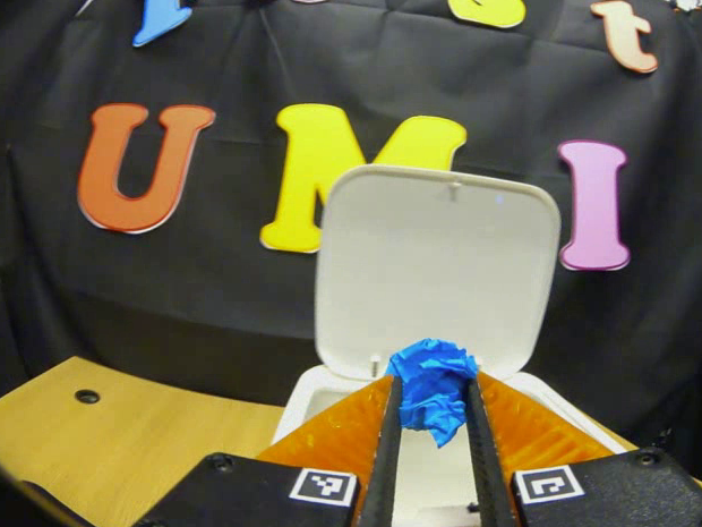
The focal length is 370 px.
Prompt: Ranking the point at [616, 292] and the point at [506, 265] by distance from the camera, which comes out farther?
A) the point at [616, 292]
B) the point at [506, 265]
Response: A

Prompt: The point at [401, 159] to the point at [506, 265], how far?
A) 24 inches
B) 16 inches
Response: B

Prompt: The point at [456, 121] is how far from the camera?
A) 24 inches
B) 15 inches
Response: A

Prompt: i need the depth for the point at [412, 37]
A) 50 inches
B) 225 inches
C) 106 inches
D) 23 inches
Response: D

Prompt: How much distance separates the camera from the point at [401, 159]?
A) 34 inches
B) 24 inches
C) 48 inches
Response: B

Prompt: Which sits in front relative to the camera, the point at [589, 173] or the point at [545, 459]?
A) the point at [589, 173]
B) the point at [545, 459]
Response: B

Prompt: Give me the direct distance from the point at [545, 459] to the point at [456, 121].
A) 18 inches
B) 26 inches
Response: B

